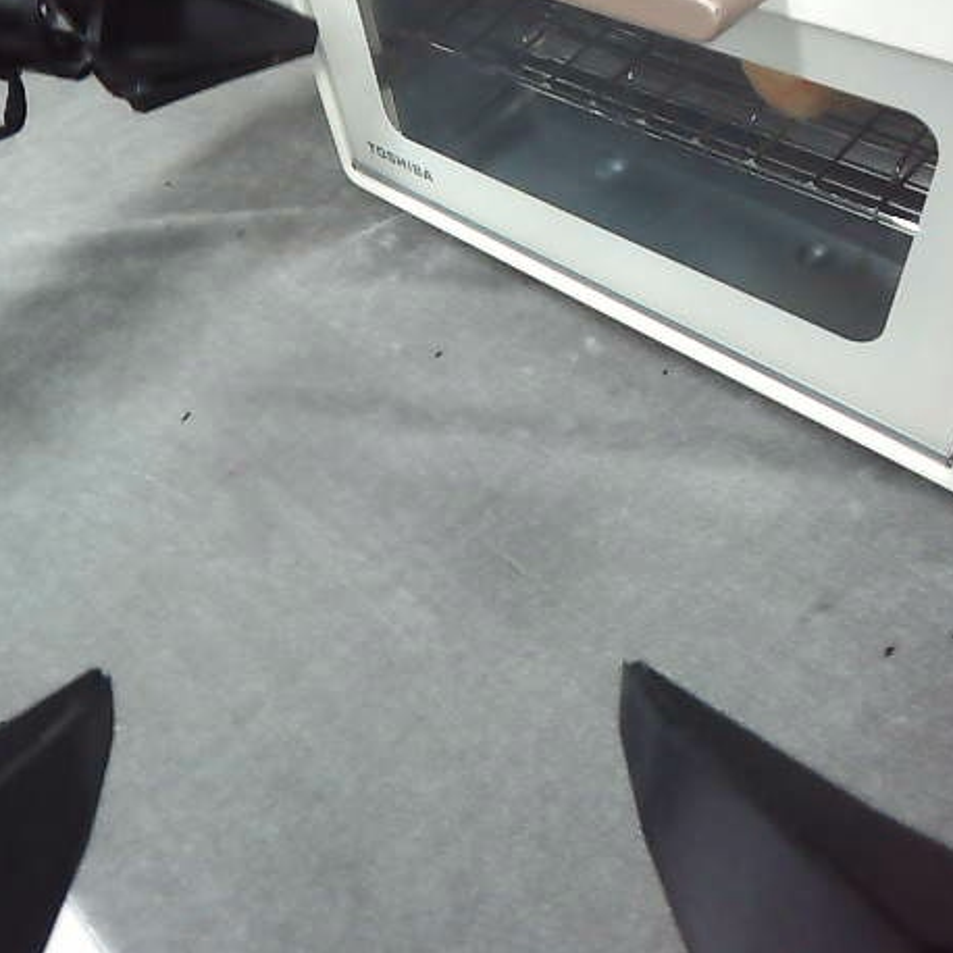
What would it take, sideways and vertically, for the arm to point at the oven @ (750,163)?
right by 16.8 cm and up by 4.9 cm
Determine if the end effector, advanced 6 cm along its pointing direction, would still be short of the beige handle @ (689,7).
yep
Gripper-to-beige handle @ (689,7) alignment offset, please.
right by 7.6 cm and up by 9.4 cm
What's the along-axis gap between the gripper tips and the oven @ (750,163)?
about 32.6 cm
